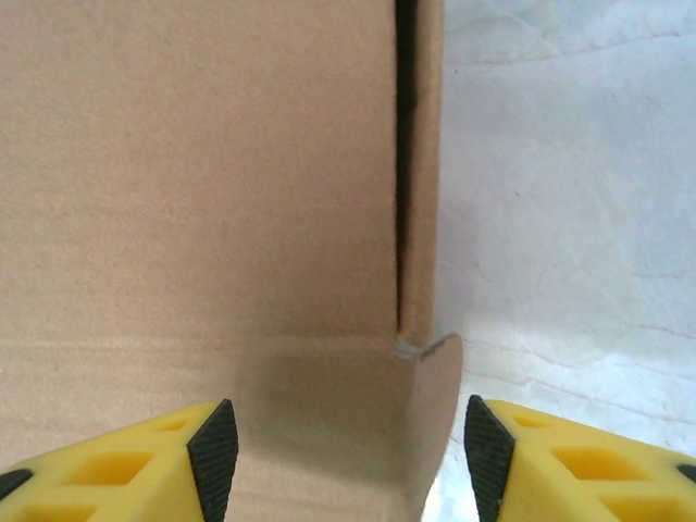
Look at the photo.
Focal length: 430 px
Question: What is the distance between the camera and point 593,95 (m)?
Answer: About 0.131 m from the camera.

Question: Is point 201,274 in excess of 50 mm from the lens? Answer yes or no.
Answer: Yes

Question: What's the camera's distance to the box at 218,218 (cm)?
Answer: It's roughly 13.1 cm from the lens.

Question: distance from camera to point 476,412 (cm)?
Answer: Its depth is about 8.5 cm.

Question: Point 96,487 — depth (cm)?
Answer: Around 5.9 cm.

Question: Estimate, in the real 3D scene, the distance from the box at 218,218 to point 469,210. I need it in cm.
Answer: About 8.0 cm apart.

